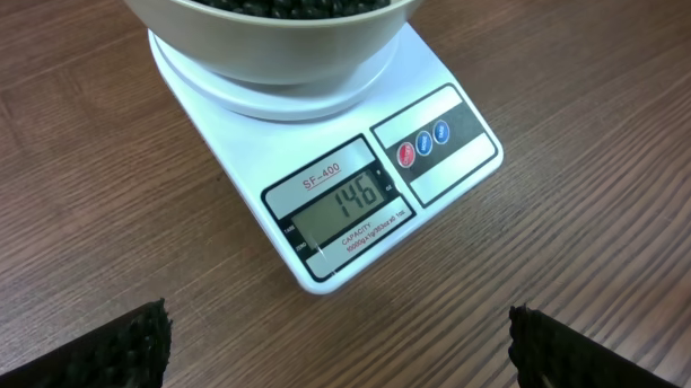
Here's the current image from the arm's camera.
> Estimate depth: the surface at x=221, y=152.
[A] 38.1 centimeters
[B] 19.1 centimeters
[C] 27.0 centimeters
B
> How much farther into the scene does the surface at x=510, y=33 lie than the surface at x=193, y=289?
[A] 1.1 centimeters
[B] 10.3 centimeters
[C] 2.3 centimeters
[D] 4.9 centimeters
B
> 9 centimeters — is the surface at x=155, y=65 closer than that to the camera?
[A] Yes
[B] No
B
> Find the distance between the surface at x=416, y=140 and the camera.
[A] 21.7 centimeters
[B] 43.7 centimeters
A
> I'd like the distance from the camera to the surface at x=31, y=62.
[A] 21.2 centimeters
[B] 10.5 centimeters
A
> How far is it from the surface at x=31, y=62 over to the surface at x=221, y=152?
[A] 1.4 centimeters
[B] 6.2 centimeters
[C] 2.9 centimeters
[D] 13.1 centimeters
D
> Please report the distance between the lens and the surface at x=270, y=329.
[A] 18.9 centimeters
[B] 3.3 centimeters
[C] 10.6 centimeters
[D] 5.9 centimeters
A
